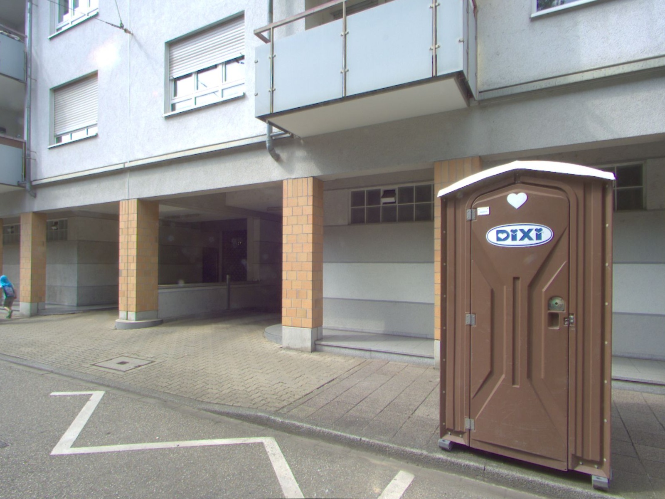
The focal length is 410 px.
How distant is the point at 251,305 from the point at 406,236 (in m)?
6.58

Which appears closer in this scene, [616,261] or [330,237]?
[616,261]

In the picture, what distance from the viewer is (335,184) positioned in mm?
8065

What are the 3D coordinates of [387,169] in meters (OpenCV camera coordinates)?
(0.83, -1.17, 6.34)

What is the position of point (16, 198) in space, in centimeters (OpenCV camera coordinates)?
(-916, -144, 1131)

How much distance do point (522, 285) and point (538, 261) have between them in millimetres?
198

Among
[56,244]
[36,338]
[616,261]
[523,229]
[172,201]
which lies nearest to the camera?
[616,261]

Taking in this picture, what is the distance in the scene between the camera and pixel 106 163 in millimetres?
9369

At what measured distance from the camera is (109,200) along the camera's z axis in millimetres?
9291

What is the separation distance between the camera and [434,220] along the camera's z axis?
23.8 feet

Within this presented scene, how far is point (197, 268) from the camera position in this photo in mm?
16390

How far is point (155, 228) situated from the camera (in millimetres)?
9209

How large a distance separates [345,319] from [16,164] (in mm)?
10019

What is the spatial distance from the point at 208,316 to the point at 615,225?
9.42m

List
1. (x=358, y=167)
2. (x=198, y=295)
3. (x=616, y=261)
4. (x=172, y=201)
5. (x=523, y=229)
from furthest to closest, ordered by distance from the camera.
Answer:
(x=198, y=295)
(x=172, y=201)
(x=358, y=167)
(x=523, y=229)
(x=616, y=261)

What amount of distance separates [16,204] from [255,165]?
875 centimetres

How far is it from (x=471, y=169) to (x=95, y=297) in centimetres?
1190

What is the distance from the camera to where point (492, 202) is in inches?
125

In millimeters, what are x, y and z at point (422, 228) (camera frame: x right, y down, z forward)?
(1567, -345, 7268)

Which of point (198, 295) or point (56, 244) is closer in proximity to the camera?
point (198, 295)

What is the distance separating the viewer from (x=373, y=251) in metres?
7.65

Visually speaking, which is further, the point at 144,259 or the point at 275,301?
the point at 275,301

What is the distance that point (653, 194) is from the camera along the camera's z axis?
587 cm
